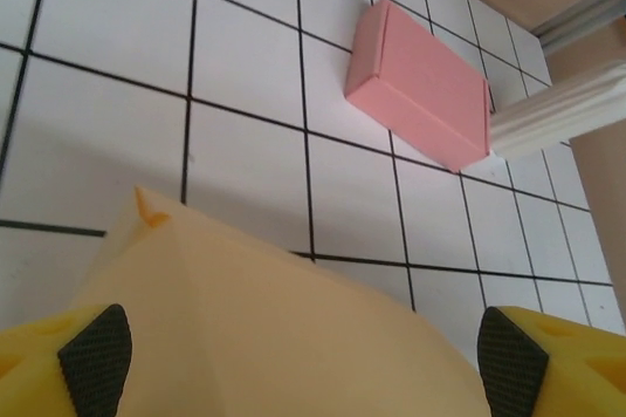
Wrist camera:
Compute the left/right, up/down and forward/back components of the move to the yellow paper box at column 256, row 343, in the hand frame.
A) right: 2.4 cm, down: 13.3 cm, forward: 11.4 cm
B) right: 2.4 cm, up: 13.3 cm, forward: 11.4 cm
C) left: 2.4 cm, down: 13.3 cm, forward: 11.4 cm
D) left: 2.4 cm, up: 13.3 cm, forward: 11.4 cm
C)

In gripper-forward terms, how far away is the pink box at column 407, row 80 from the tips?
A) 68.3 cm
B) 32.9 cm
B)

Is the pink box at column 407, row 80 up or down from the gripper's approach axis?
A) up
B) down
B)

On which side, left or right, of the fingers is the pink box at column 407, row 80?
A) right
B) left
A)

